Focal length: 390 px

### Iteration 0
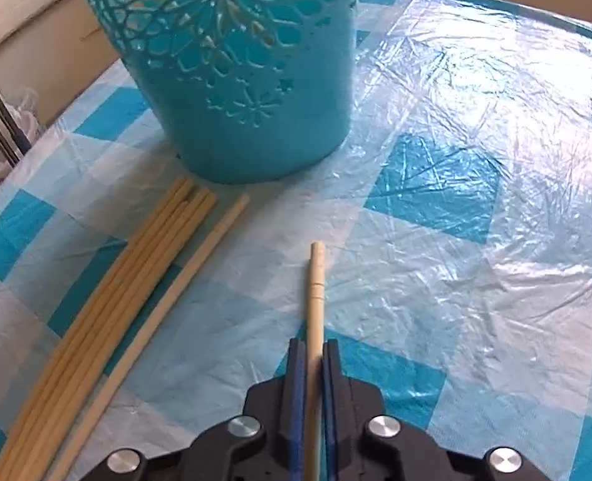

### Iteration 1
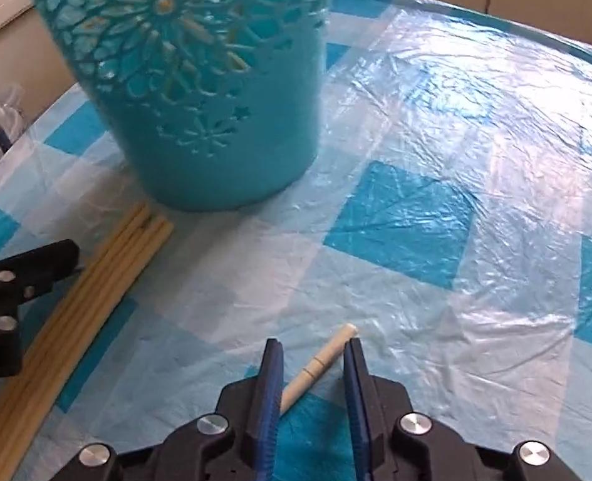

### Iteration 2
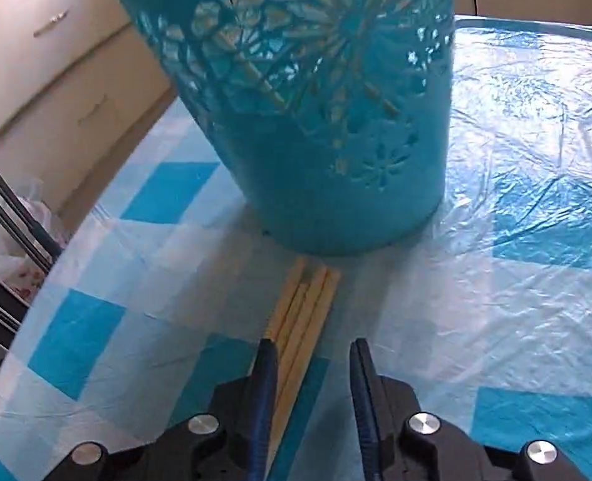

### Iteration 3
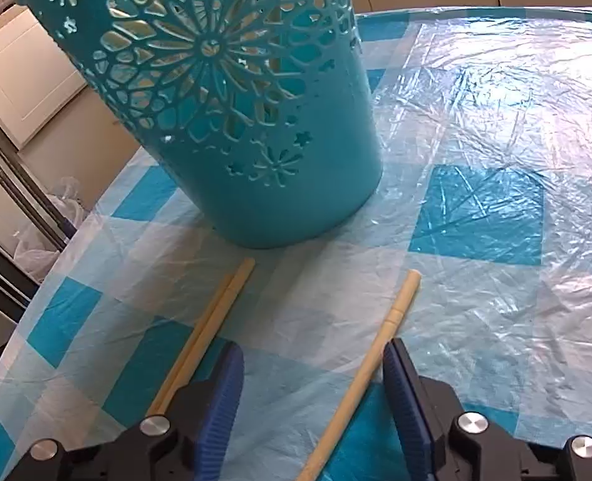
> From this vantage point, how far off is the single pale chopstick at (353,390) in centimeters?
12.0 cm.
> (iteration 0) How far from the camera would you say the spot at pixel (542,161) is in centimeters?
16.4 cm.
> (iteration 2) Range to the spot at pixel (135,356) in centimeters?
16.2 cm.
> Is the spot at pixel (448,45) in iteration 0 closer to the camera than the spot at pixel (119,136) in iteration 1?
Nope.
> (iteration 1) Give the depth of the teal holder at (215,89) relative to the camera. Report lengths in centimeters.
12.1 cm.
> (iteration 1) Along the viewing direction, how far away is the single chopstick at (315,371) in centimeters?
12.5 cm.
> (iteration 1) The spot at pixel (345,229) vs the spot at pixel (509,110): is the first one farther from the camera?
Nope.
